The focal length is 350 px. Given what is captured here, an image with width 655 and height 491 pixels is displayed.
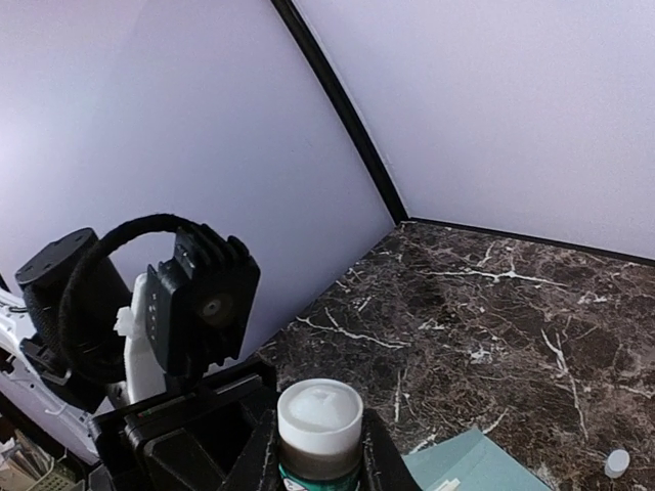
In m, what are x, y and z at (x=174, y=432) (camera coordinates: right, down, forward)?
(-0.058, 0.075, 0.120)

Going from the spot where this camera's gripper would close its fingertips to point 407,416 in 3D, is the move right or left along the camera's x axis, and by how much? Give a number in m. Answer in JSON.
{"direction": "right", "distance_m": 0.116}

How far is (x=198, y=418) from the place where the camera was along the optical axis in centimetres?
12.9

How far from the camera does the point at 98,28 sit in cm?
49.0

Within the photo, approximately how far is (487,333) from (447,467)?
0.20m

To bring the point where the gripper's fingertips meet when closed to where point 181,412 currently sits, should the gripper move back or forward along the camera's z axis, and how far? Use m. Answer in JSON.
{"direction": "forward", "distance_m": 0.037}

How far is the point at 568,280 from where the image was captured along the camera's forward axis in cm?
42.9

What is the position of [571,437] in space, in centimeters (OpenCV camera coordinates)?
(26.8, 20.2, 26.6)

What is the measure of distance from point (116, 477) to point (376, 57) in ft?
2.31

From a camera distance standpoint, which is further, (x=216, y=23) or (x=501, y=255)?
(x=216, y=23)

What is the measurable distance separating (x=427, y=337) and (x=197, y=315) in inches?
18.04

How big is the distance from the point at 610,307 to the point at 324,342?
0.47 m

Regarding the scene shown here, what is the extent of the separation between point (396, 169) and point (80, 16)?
763 mm

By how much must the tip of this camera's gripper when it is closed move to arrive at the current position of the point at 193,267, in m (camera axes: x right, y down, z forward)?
(-0.039, -0.045, 0.010)

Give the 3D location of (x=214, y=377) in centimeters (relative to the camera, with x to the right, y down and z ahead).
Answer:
(-5.0, 6.4, 15.8)

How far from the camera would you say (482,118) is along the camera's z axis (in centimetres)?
50.7

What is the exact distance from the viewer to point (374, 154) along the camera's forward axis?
808mm

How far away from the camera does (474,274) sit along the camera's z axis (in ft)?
1.83

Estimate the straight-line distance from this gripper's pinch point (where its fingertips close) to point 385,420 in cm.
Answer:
38.5

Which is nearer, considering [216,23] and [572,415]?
[572,415]

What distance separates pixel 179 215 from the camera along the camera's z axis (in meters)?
0.63

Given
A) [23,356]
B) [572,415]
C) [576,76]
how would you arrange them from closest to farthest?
1. [23,356]
2. [572,415]
3. [576,76]

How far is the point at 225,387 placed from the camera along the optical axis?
157 mm

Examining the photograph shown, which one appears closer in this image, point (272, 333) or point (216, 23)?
point (216, 23)

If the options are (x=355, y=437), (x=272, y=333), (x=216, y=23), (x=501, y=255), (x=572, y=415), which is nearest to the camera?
(x=355, y=437)

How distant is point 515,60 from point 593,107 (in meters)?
0.13

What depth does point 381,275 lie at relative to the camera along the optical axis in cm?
70.4
